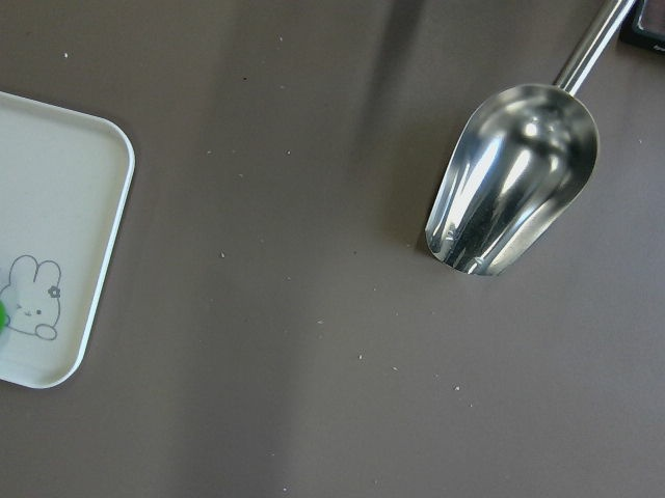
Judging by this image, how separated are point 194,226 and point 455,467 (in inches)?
11.32

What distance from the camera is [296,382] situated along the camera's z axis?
0.389 m

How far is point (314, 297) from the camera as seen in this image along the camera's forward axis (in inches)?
15.34

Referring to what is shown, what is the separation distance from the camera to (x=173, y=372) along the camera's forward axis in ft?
1.282

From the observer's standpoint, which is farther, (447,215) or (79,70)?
(79,70)

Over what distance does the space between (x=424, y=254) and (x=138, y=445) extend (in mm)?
280

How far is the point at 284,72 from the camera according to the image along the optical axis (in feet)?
1.283

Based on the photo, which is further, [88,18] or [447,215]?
[88,18]

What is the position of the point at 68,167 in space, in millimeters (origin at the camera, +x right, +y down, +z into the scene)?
(-216, -65, 391)

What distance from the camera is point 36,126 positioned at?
0.391m

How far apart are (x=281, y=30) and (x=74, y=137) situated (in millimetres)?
190

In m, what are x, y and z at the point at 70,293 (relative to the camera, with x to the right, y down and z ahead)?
(-0.214, 0.037, 0.390)

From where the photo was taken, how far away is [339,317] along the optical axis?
0.389m

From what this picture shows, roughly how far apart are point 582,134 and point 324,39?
8.27 inches

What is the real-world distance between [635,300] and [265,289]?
0.979ft

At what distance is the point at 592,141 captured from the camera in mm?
338

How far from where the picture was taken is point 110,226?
0.385 m

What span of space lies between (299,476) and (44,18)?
1.414ft

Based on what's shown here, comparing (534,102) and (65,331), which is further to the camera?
(65,331)

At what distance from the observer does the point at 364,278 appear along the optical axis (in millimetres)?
389

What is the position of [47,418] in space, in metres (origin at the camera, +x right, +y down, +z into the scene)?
(-0.235, 0.141, 0.392)
